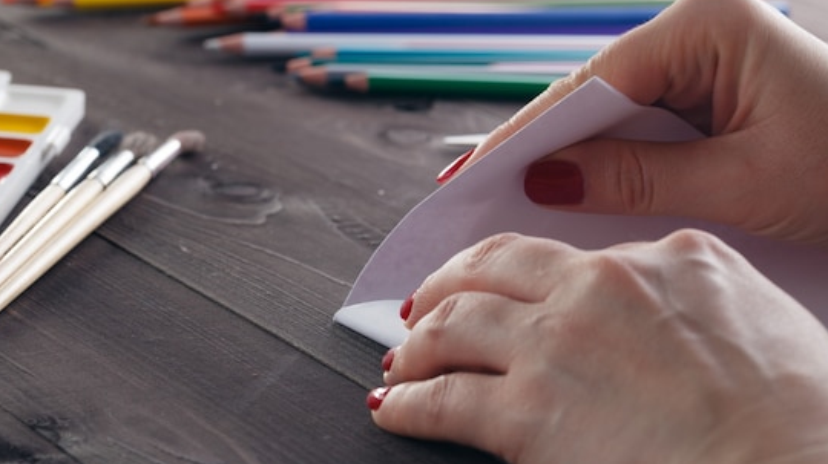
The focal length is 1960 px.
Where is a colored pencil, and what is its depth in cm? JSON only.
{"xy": [479, 2], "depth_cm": 70.3}
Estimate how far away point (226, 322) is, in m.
0.53
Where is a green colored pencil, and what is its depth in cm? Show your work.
Location: (453, 84)
Opposite edges: (344, 83), (557, 78)
Size in pixels = √((557 - 344)² + (83 - 78)²) = 213 px
Real size ≈ 7.2 cm
Distance from the camera = focal length × real size / size in pixels = 1960 × 7.2 / 213 = 66.3 cm
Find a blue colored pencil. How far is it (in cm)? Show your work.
Location: (477, 22)
Opposite edges: (281, 22), (664, 6)
Size in pixels = √((664 - 281)² + (22 - 6)²) = 383 px
Real size ≈ 13.4 cm
Distance from the camera = focal length × real size / size in pixels = 1960 × 13.4 / 383 = 68.6 cm
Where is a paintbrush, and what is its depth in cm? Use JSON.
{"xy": [42, 233], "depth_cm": 55.1}
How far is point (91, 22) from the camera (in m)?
0.71
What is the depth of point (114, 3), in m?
0.72
